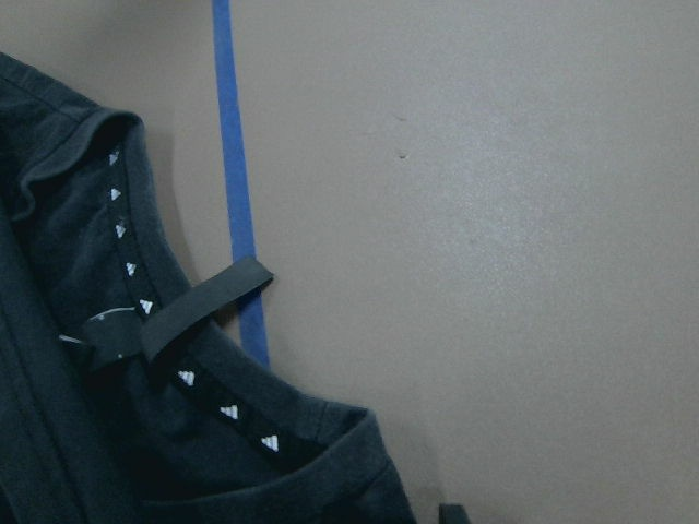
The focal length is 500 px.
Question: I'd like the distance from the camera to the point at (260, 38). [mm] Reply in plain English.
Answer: I'd estimate 267 millimeters.

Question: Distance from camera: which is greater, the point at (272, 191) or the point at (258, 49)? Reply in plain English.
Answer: The point at (258, 49) is further away.

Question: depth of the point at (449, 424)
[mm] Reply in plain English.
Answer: Estimated at 169 millimeters.

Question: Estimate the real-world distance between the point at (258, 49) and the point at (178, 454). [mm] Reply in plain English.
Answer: Straight line: 199 millimeters.

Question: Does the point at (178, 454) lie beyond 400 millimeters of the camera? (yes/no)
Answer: no

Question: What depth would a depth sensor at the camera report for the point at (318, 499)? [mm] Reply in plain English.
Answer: It's about 155 millimeters away.

